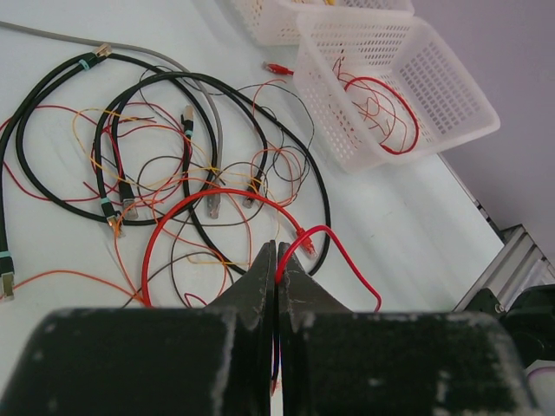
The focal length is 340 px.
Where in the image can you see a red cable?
(218, 191)

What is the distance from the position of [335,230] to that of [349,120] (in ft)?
0.499

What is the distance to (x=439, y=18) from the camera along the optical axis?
0.634 metres

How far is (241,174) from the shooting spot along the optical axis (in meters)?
0.437

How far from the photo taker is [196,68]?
19.37 inches

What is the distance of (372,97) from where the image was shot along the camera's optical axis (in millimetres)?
638

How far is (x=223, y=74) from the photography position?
50.9cm

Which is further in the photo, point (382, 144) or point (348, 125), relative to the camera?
point (382, 144)

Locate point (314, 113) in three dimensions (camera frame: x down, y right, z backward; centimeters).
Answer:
(-15.2, 5.3, -53.3)

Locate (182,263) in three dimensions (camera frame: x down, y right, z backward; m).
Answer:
(0.058, -0.108, -0.375)

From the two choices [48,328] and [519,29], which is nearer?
[48,328]

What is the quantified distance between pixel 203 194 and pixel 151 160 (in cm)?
7.8

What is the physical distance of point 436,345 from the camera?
0.032 metres

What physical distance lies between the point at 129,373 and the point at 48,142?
0.421m

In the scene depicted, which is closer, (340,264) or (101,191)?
(101,191)

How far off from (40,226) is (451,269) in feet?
1.851

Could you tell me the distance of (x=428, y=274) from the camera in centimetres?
52.3

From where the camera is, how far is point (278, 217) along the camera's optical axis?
449 mm
